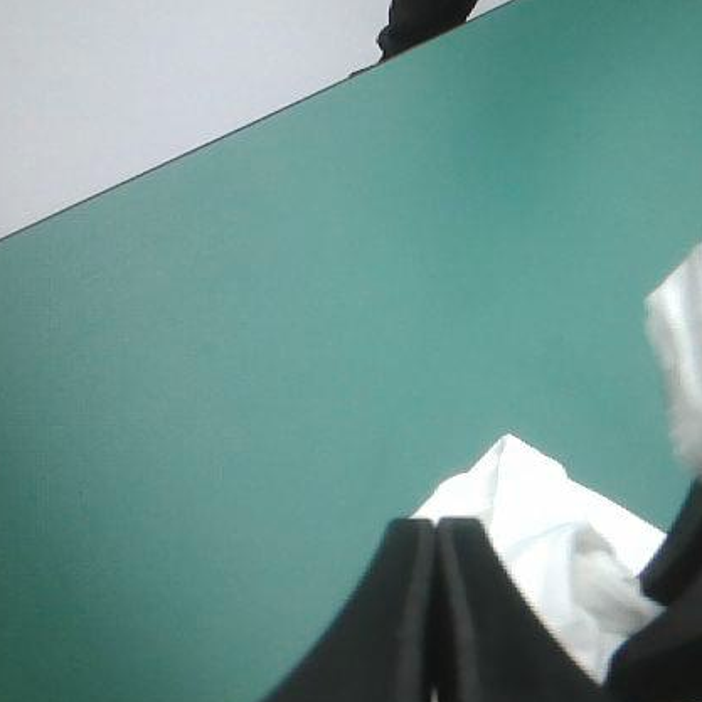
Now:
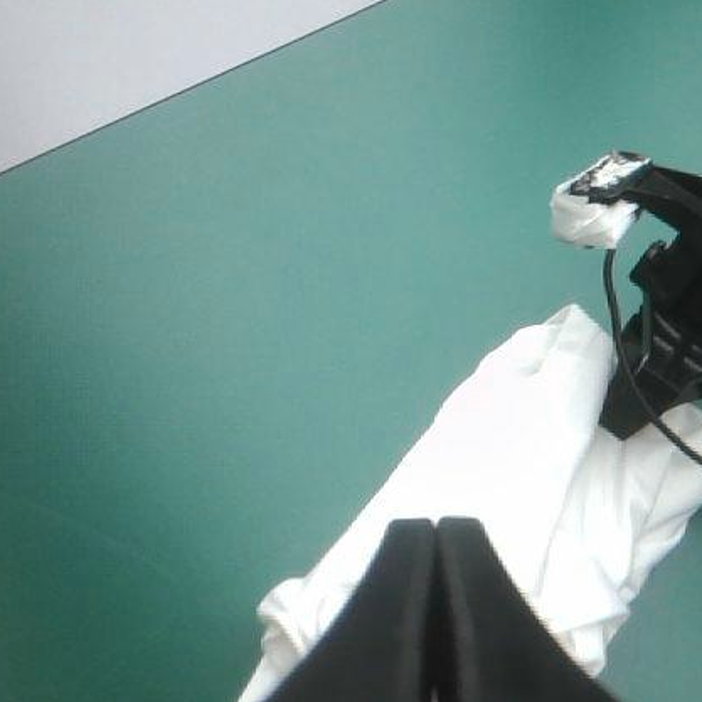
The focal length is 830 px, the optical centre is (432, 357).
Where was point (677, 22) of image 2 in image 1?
[630, 113]
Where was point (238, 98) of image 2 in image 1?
[170, 196]
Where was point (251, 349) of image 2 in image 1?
[189, 484]
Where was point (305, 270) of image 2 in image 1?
[248, 390]
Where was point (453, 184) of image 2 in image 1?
[406, 289]
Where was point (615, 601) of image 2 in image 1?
out of view
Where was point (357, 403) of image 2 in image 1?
[309, 543]
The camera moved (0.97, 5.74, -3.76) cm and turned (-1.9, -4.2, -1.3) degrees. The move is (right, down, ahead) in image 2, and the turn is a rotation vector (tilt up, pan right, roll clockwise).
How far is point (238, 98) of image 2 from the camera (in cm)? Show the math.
Match in image 1: (170, 196)
Lens distortion: small
Corrected for the turn = (170, 196) rotated by (1.9, 4.2, 1.3) degrees = (238, 166)
Shift in y = 166 − 98 = 68 px
Pixels from centre = 166 − 357 = -191 px
Depth = (focal length × move down − pixels from centre × move ahead) ÷ shift = (830 × 5.74 − (-191) × (-3.76)) ÷ 68 = (4764.2 − 718.16) ÷ 68 = 4046.04 ÷ 68 = 59.5 cm
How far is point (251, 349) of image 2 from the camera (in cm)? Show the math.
Match in image 1: (189, 484)
Lens distortion: small
Corrected for the turn = (189, 484) rotated by (1.9, 4.2, 1.3) degrees = (252, 449)
Shift in y = 449 − 349 = 100 px
Pixels from centre = 449 − 357 = 92 px
Depth = (focal length × move down − pixels from centre × move ahead) ÷ shift = (830 × 5.74 − 92 × (-3.76)) ÷ 100 = (4764.2 − (-345.92)) ÷ 100 = 5110.12 ÷ 100 = 51.1 cm
